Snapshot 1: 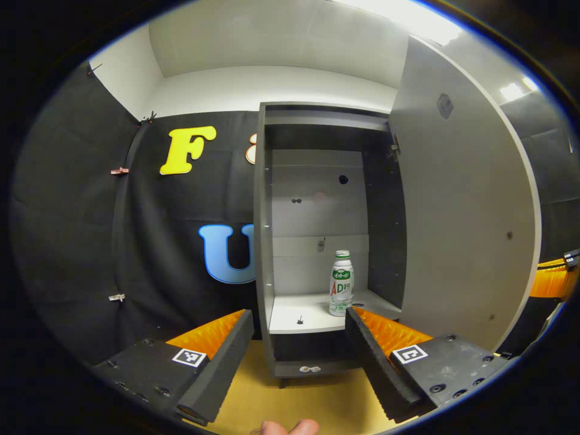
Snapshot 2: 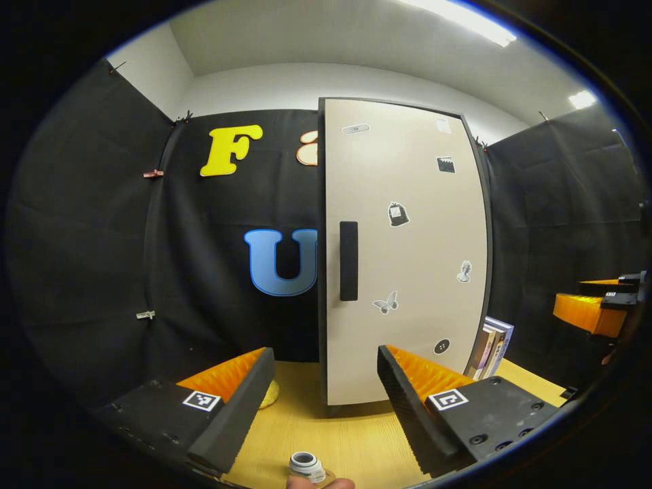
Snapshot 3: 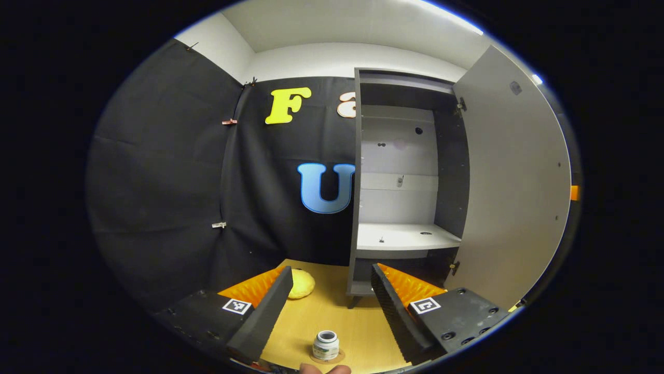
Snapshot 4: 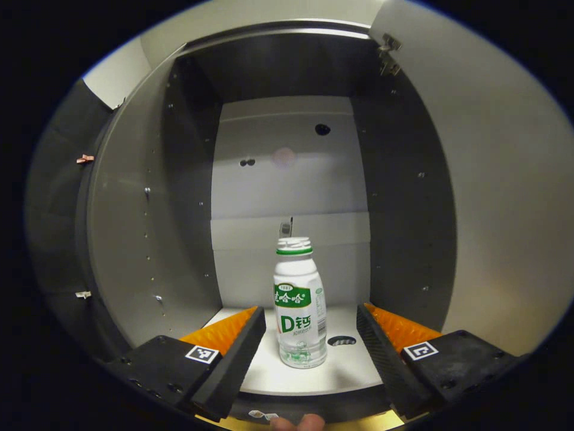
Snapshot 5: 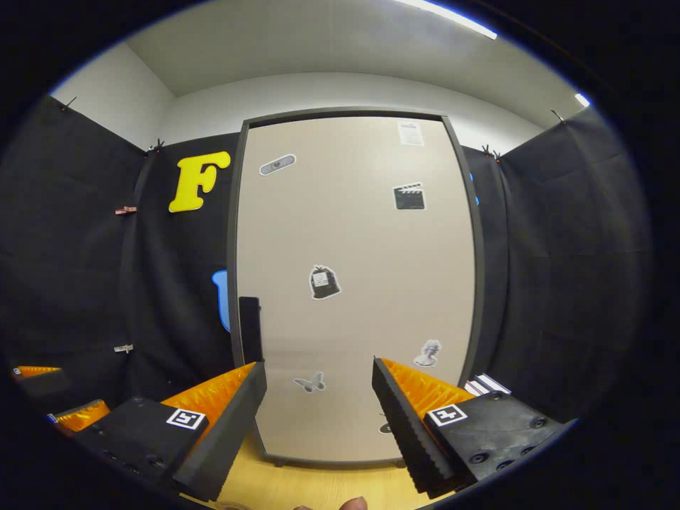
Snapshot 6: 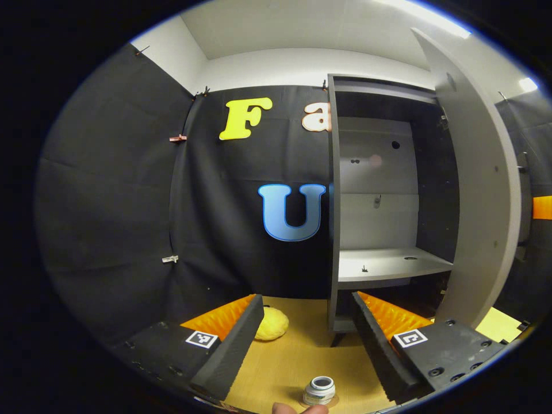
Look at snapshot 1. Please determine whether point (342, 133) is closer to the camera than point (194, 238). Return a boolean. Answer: True
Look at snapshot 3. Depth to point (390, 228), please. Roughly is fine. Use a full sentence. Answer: Along the camera's viewing axis, point (390, 228) is 23 inches out.
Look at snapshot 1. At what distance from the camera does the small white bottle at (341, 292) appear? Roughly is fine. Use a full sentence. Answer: The small white bottle at (341, 292) sits 17 inches from the camera.
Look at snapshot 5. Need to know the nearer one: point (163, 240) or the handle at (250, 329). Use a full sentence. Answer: Of point (163, 240) and the handle at (250, 329), the one in front from the camera's view is the handle at (250, 329).
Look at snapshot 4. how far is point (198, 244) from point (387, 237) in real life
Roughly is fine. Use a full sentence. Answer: The Euclidean distance from point (387, 237) to point (198, 244) measures 14 inches.
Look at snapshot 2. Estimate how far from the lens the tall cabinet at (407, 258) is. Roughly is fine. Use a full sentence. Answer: Seen from the camera, the tall cabinet at (407, 258) lies at a depth of 14 inches.
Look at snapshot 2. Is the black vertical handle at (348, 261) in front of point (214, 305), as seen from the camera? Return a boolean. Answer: True
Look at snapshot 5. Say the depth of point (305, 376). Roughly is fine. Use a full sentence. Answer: Measured from the camera, point (305, 376) is 12 inches away.
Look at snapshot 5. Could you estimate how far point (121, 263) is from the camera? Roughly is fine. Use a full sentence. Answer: Point (121, 263) appears at a camera distance of 23 inches.
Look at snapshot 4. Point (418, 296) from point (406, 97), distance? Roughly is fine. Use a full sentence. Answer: The direct distance between point (418, 296) and point (406, 97) works out to 11 inches.
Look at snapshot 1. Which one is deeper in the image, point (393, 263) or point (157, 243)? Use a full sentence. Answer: Seen from the camera, of point (157, 243) and point (393, 263) the further one is point (157, 243).
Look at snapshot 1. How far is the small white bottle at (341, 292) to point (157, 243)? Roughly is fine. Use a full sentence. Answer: distance from the small white bottle at (341, 292) to point (157, 243) is roughly 31 inches
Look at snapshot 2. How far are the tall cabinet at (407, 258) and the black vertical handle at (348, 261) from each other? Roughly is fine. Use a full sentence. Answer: distance from the tall cabinet at (407, 258) to the black vertical handle at (348, 261) is roughly 4 inches
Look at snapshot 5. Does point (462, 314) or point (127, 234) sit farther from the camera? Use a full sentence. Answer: Between point (462, 314) and point (127, 234), the object deeper in the scene is point (127, 234).
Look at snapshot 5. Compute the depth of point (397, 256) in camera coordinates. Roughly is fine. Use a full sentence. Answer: The camera sees point (397, 256) at a depth of 12 inches.
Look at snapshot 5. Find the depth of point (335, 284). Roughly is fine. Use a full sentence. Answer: As far as I can tell, point (335, 284) is 12 inches from the camera.
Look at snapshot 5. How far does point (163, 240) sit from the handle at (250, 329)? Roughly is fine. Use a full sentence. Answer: distance from the handle at (250, 329) to point (163, 240) is roughly 28 inches
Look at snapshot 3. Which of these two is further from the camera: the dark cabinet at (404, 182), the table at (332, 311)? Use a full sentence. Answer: Between the dark cabinet at (404, 182) and the table at (332, 311), the object deeper in the scene is the dark cabinet.
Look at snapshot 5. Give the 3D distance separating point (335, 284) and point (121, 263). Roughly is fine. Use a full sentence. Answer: A string stretched from point (335, 284) to point (121, 263) would measure 36 inches.
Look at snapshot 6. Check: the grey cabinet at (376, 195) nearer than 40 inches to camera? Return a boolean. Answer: True
